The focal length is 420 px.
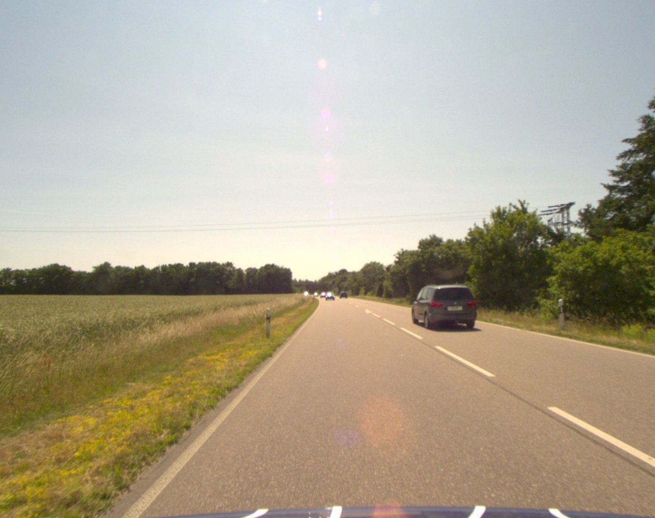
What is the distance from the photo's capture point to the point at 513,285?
84.8 ft

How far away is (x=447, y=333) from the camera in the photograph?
13.6 metres

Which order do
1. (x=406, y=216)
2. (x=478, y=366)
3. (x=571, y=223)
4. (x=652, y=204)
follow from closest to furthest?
1. (x=478, y=366)
2. (x=652, y=204)
3. (x=571, y=223)
4. (x=406, y=216)

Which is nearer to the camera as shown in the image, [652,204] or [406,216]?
[652,204]

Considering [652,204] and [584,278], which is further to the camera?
[652,204]

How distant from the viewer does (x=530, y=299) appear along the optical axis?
25.2 meters

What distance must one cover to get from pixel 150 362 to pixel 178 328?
703 centimetres

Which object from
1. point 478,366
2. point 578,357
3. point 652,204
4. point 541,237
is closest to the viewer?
point 478,366

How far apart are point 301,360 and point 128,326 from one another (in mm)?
6900

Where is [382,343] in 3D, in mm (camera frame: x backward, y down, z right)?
(-13226, 2711, 1779)

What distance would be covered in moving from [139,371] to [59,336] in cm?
337

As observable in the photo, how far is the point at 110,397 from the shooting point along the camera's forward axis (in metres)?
7.49

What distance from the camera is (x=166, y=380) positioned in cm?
851

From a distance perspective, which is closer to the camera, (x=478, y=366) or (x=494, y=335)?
(x=478, y=366)

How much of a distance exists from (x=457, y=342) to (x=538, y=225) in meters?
17.6

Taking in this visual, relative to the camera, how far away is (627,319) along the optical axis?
696 inches

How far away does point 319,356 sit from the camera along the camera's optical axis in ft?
36.0

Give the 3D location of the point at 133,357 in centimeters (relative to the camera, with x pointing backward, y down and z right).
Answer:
(-1026, 243, -470)

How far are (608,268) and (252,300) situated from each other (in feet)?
94.2

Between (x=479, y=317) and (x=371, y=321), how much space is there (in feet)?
30.3

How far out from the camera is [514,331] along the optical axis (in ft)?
50.2

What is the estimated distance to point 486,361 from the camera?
9207mm

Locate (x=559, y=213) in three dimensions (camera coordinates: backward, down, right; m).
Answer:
(-40.18, -4.24, 22.12)
